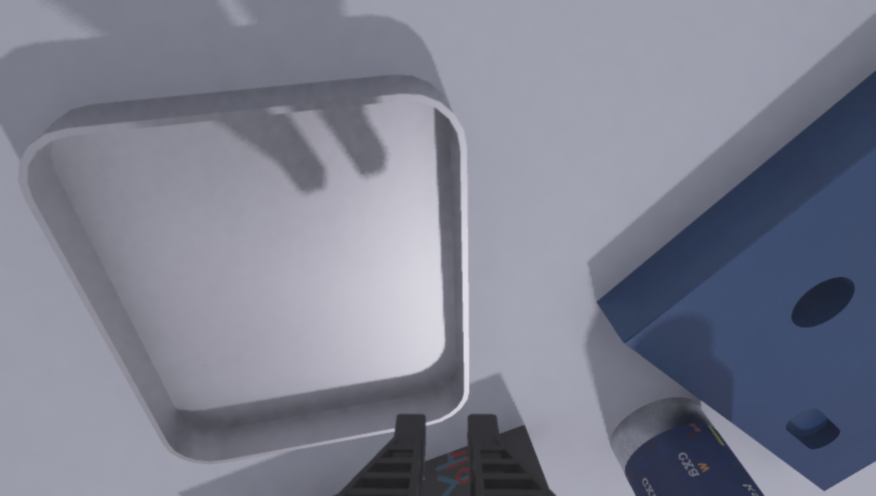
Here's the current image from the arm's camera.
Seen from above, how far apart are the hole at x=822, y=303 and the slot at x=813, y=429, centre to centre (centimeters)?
8.8

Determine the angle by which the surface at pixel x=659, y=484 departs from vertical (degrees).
0

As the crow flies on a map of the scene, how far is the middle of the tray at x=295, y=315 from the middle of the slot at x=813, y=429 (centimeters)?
23.8

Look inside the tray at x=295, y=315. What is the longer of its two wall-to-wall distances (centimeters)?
12.3

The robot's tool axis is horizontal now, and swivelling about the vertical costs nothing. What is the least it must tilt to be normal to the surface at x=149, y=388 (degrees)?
0

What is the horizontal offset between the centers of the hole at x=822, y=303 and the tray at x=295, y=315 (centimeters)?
18.3

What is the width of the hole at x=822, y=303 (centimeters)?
2.4

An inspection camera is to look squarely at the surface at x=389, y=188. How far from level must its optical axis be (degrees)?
90

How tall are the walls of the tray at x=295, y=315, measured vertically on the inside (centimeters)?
1.4

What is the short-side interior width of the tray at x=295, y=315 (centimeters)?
10.2

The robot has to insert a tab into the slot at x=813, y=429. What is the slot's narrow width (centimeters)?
1.6

